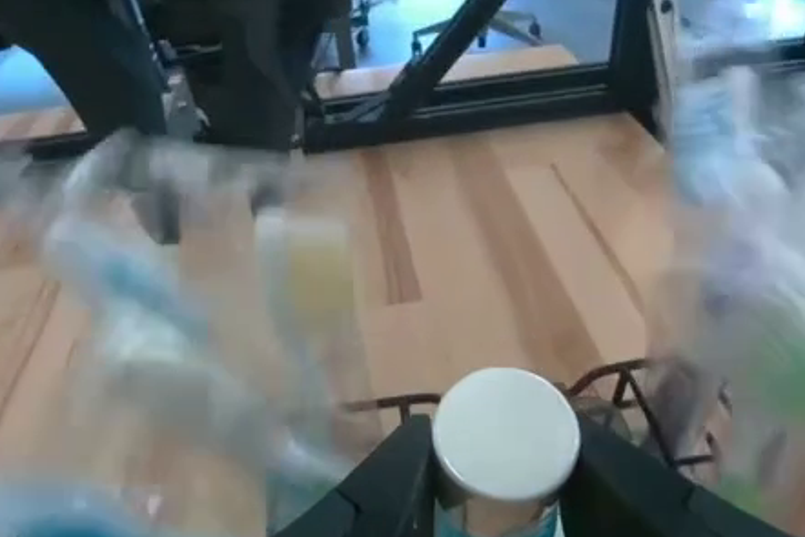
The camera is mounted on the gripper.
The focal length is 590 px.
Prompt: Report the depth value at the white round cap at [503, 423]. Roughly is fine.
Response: Maybe 9 cm.

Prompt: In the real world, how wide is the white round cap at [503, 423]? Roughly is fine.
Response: Best guess: 2 cm.

